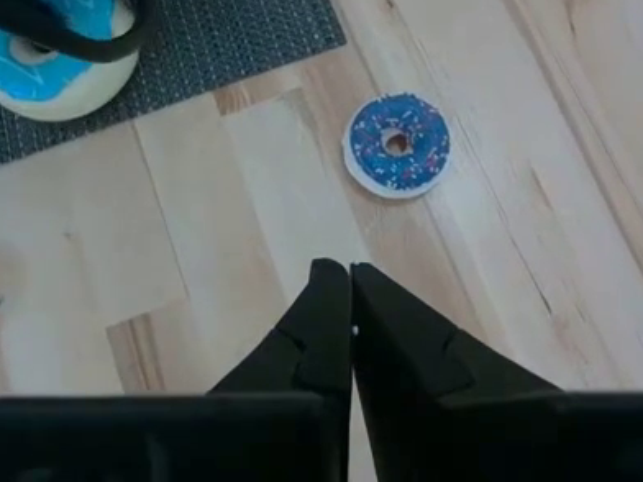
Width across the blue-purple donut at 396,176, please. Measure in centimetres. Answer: ~4.7 cm
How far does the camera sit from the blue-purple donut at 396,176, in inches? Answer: ~9.5 in
